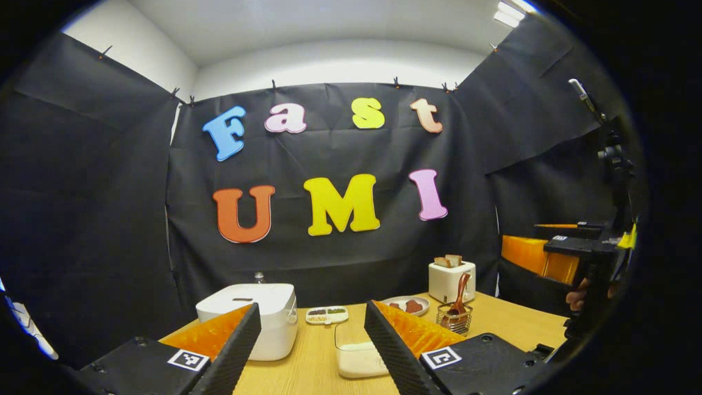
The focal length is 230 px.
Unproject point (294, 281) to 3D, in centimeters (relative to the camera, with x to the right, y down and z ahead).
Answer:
(-24.9, 43.6, 91.9)

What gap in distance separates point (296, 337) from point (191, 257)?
714 mm

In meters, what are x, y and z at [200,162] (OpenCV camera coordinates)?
(-0.779, -0.224, 0.955)

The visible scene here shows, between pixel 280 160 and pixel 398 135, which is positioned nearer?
pixel 280 160

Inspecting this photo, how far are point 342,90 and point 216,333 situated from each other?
4.418 feet

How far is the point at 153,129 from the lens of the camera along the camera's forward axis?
29.52 inches

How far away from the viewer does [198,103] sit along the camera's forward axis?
3.335 ft

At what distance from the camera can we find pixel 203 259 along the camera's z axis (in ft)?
2.76

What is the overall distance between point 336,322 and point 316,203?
0.60 m

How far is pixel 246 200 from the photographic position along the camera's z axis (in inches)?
38.07

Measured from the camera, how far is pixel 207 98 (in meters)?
1.03

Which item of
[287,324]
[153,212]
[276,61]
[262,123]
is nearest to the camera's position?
[287,324]

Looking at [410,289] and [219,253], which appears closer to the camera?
[219,253]

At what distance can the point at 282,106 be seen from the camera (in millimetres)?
1095

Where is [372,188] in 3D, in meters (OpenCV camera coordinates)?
(0.104, -0.050, 1.061)

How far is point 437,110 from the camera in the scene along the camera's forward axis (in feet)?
4.02

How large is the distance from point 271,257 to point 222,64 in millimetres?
2154

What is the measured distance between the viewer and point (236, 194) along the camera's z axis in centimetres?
96.2

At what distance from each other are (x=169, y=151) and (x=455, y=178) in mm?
1602

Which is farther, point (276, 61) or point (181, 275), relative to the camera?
point (276, 61)

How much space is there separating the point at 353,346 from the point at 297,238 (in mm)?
624

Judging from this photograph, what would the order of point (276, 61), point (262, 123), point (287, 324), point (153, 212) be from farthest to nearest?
point (276, 61)
point (262, 123)
point (153, 212)
point (287, 324)

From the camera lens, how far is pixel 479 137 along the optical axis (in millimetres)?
1185
